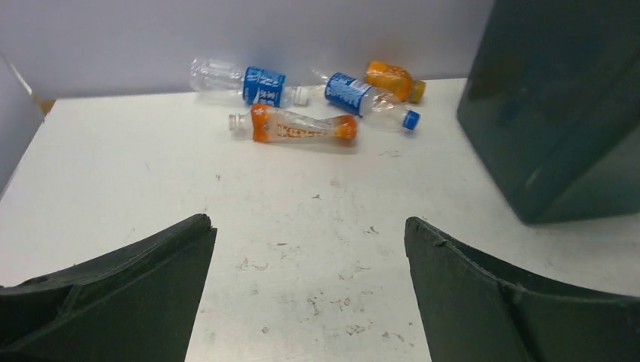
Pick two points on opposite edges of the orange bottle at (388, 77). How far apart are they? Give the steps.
Physical size ≈ 11.4 cm
Edges: (368, 67), (422, 94)
Apparent size = √((422 − 368)² + (94 − 67)²) = 60 px
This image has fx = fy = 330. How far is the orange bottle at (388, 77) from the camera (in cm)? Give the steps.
Distance from the camera = focal length × physical size ÷ apparent size = 330 × 11.4 ÷ 60 = 62.7 cm
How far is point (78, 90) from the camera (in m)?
0.605
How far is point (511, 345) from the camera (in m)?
0.065
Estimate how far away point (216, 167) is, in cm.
51.4
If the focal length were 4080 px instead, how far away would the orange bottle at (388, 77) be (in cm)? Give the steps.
Distance from the camera = focal length × physical size ÷ apparent size = 4080 × 11.4 ÷ 60 = 775.2 cm
